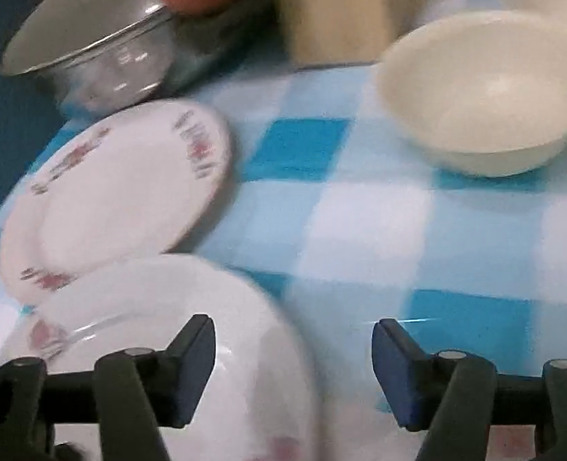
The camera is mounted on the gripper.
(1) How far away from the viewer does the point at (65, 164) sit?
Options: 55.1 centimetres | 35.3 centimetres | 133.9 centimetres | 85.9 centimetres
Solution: 35.3 centimetres
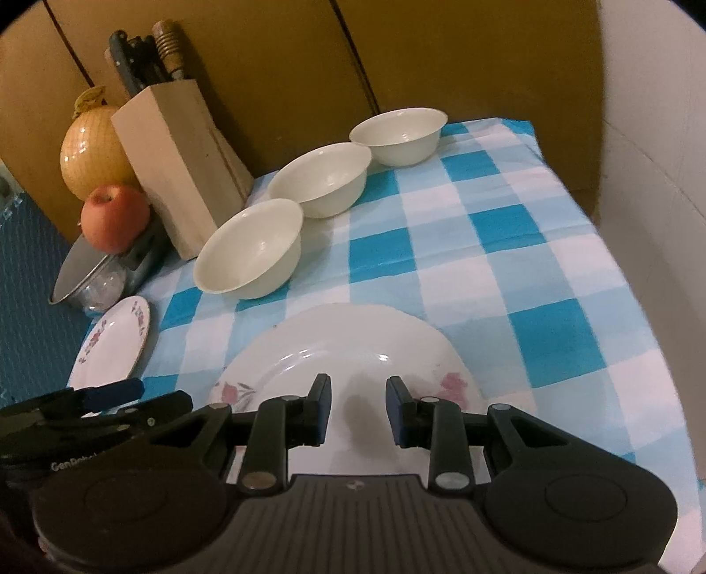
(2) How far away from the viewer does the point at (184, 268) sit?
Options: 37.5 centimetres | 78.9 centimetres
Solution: 37.5 centimetres
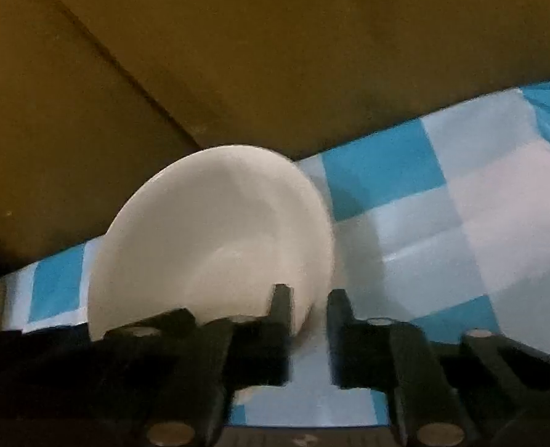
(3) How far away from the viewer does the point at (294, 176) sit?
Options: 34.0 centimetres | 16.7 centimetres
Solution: 16.7 centimetres
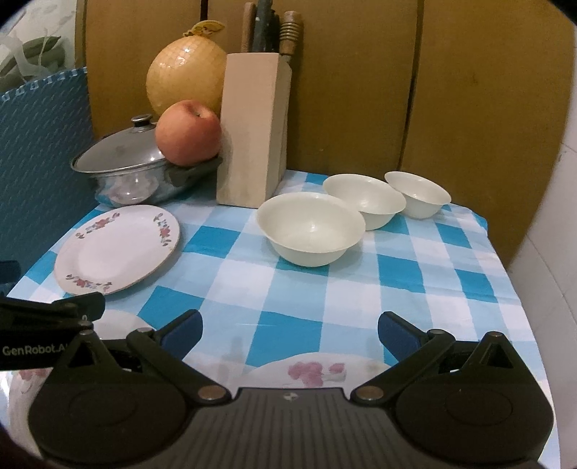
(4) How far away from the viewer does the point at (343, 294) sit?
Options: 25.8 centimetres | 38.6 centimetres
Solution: 25.8 centimetres
